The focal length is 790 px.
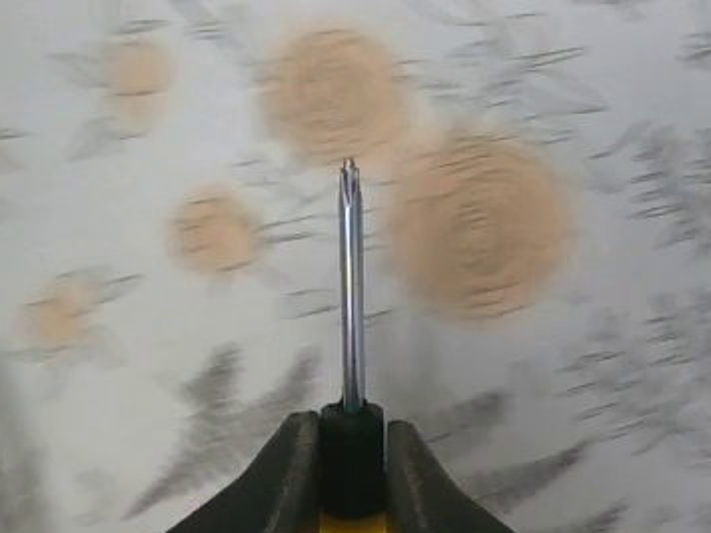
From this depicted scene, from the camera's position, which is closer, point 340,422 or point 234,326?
point 340,422

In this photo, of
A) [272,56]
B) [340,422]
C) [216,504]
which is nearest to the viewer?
[216,504]

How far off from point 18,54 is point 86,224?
38 mm

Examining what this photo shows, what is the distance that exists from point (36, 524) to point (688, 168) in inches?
6.72

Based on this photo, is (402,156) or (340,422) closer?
(340,422)

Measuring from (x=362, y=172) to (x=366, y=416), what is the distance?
62 millimetres

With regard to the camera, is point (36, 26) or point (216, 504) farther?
point (36, 26)

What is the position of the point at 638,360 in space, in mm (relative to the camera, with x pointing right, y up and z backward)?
(63, -21, -172)

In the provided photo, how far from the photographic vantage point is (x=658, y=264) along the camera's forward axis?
169 millimetres

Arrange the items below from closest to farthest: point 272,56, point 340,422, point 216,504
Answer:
1. point 216,504
2. point 340,422
3. point 272,56

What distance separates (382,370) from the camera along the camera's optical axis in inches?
6.92

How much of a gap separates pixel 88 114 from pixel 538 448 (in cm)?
12.4

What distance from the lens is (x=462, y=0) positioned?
165 mm

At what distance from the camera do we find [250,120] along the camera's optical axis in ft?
0.559

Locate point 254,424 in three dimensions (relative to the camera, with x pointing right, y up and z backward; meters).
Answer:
(-0.023, -0.037, -0.179)

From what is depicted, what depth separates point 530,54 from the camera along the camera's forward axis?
165 mm

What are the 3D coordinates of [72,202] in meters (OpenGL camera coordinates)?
(-0.062, 0.014, -0.175)

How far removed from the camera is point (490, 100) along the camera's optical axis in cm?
16.7

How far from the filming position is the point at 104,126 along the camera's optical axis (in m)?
0.172

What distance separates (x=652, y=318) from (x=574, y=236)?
0.025m

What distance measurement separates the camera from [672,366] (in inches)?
6.76

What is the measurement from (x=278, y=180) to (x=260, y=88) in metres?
0.019

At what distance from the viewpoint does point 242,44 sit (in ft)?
0.553
